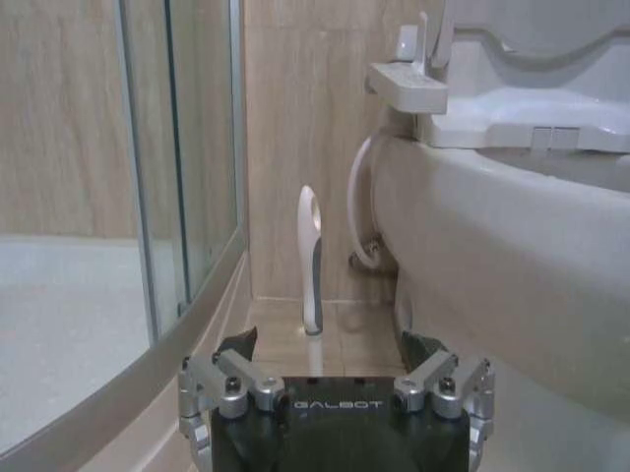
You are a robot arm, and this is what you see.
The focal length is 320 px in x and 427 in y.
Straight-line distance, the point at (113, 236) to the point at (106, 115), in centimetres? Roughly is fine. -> About 26 centimeters.
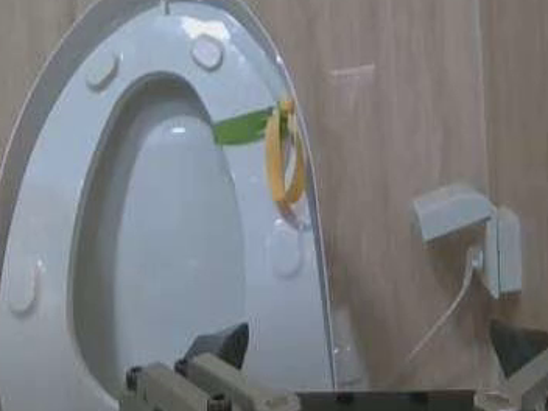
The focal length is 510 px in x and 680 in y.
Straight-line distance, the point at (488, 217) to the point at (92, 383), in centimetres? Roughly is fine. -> About 57 centimeters.
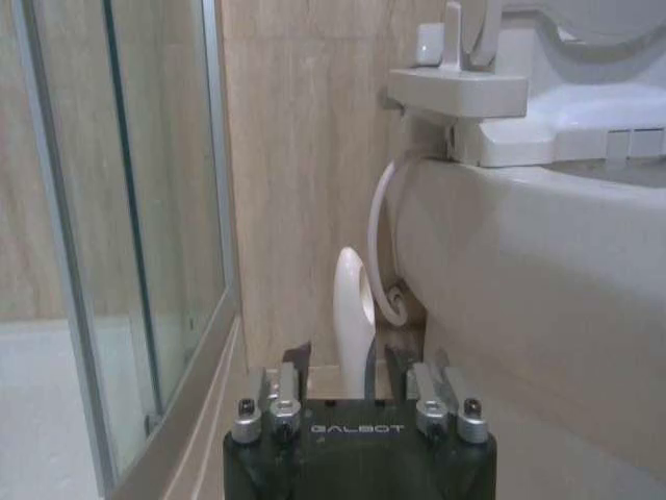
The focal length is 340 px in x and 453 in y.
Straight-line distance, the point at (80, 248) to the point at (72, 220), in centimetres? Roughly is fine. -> About 2 centimeters.
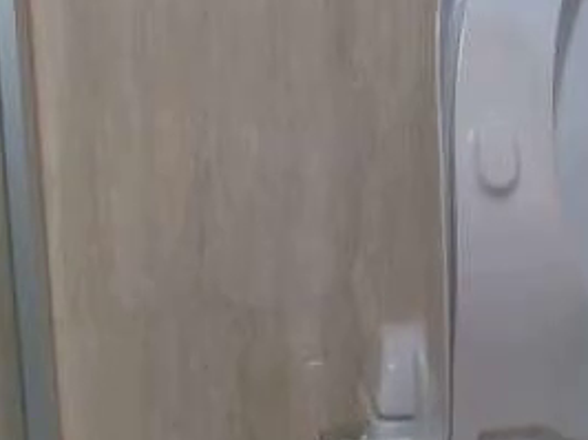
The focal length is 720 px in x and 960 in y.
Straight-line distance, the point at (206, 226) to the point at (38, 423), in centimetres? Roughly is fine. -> About 27 centimeters.
